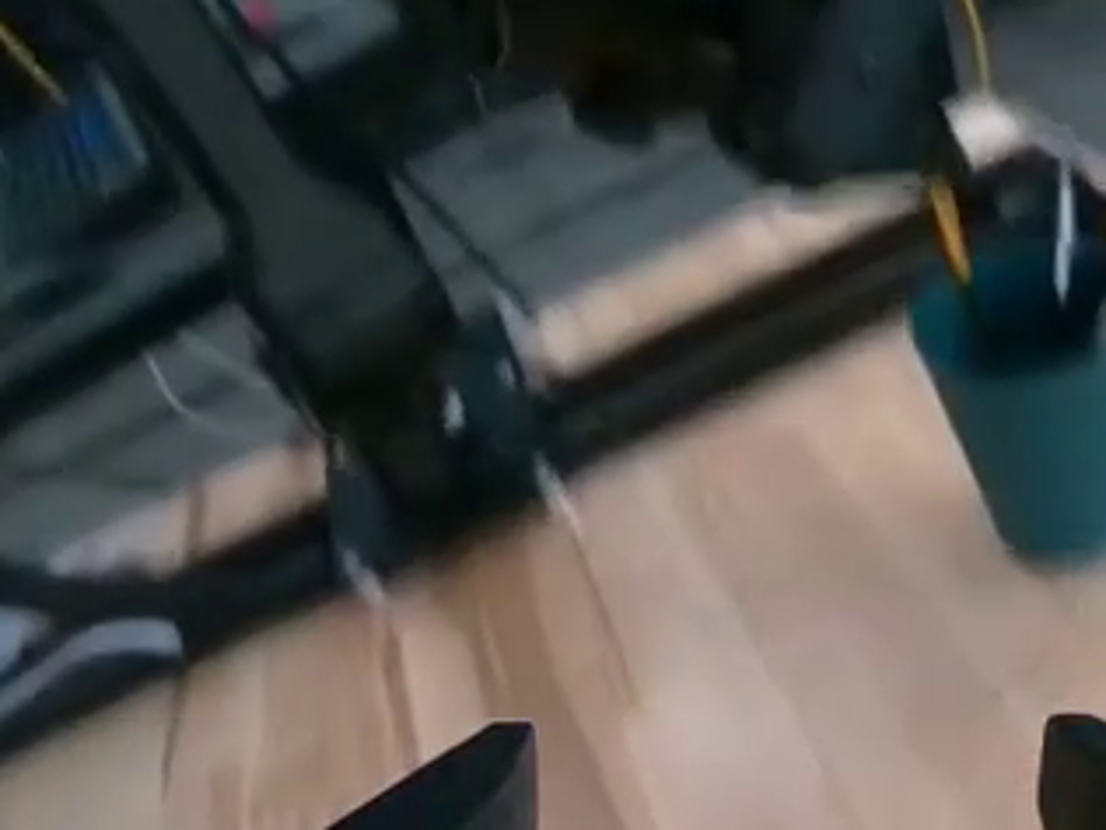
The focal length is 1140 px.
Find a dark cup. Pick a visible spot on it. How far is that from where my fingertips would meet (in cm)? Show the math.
Where the fingertips would meet: pixel (811, 755), depth ≈ 10.9 cm
Dark cup: pixel (1065, 495), depth ≈ 41.3 cm
Ahead = object depth - fingertip depth = 41.3 - 10.9 = 30.4 cm
Right of the fingertips ≈ 12.2 cm
Down from the fingertips ≈ -4.3 cm
Distance = sqrt(ahead^2 + right^2 + down^2) = sqrt(30.4^2 + 12.2^2 + (-4.3)^2) = 33.0 cm
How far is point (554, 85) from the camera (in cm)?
28.5
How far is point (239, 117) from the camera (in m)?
0.459
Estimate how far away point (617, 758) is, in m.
0.457
